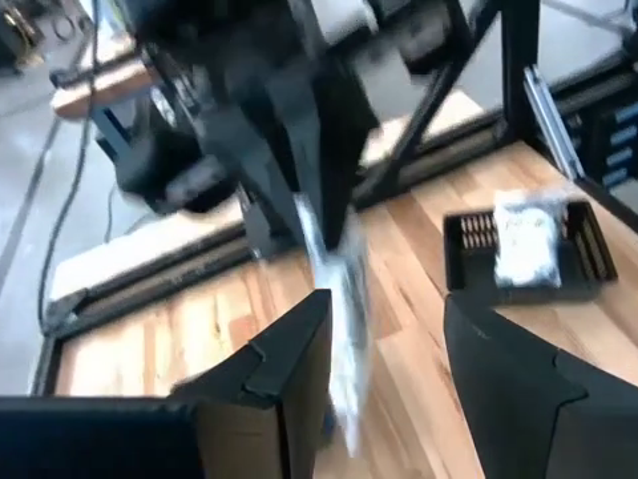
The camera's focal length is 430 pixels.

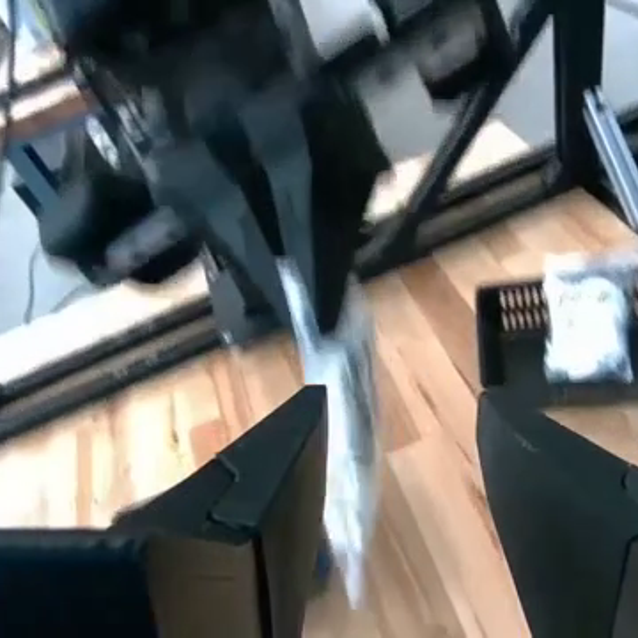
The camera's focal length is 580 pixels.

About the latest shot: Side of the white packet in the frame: right.
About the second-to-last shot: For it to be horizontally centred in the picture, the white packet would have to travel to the left.
